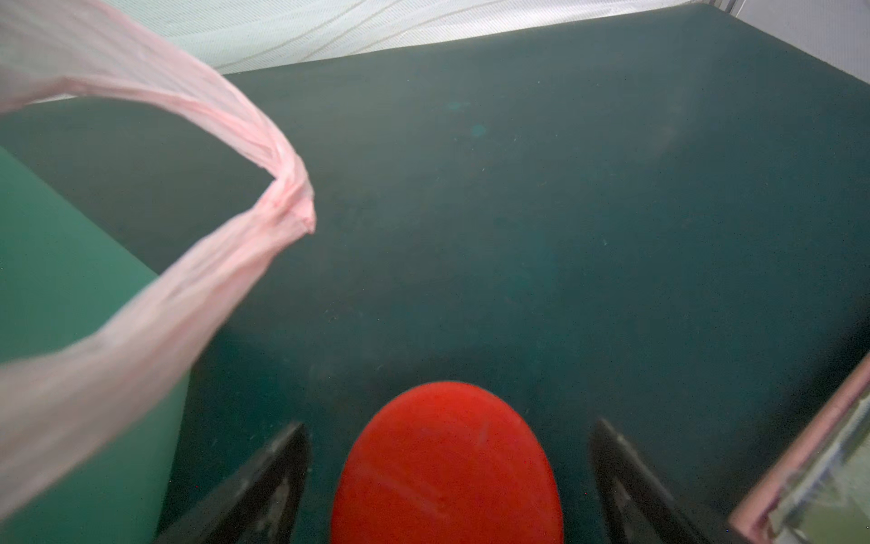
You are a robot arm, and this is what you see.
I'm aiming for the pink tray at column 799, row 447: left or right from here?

right

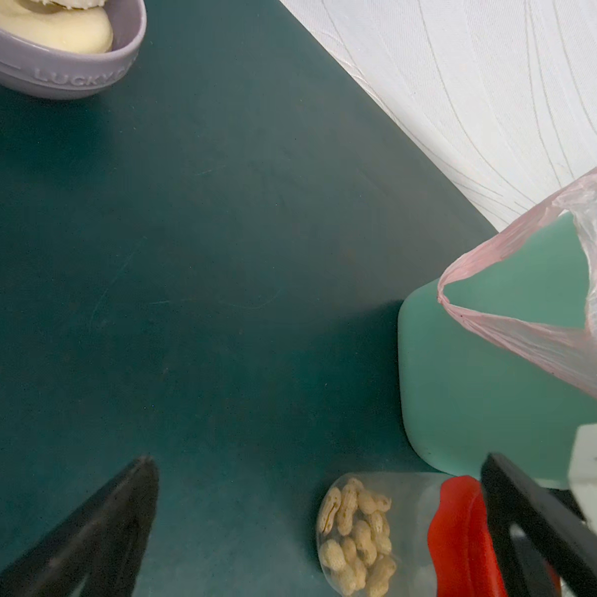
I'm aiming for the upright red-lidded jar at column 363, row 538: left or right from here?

right

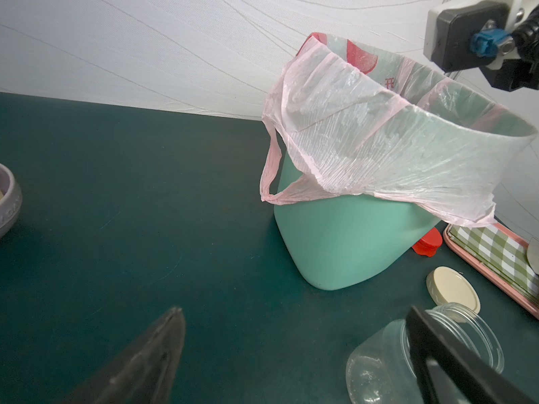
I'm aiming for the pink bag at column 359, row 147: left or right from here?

right

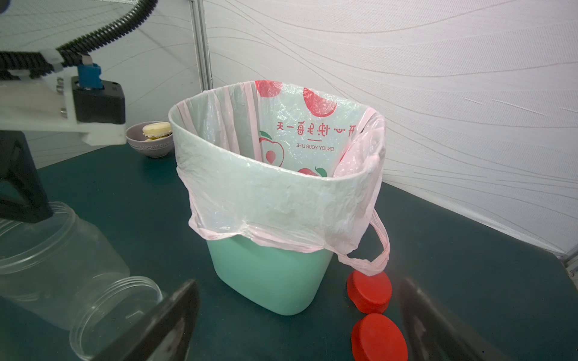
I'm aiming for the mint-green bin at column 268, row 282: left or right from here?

left

